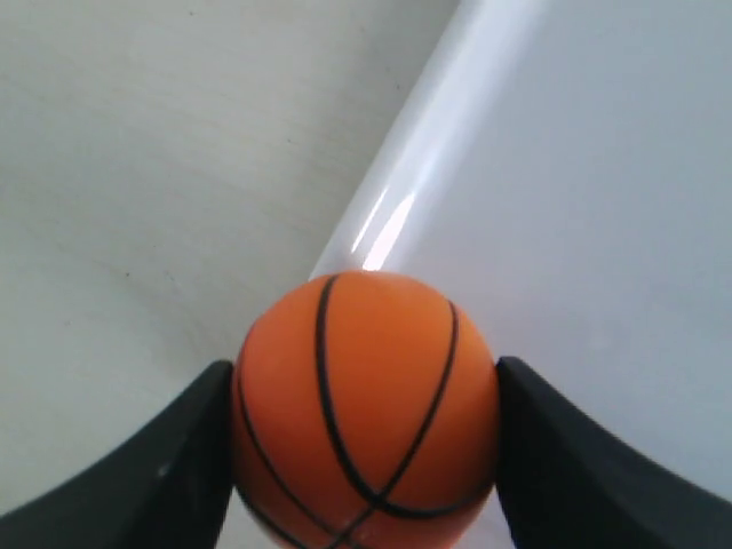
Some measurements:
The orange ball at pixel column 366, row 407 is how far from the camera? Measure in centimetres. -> It's about 9.0 centimeters away.
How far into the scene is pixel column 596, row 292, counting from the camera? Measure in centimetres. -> Roughly 13.7 centimeters from the viewpoint.
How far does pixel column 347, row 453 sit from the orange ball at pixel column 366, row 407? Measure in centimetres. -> Approximately 0.7 centimeters.
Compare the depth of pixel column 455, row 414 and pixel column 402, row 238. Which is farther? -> That's pixel column 402, row 238.
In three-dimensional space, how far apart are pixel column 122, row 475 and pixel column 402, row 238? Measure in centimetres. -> Looks like 9.2 centimeters.
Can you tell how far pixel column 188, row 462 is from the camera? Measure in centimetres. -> Depth: 8.7 centimeters.
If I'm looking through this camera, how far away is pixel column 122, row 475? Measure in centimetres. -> Estimated at 7.5 centimeters.
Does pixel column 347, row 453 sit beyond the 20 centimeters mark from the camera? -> no
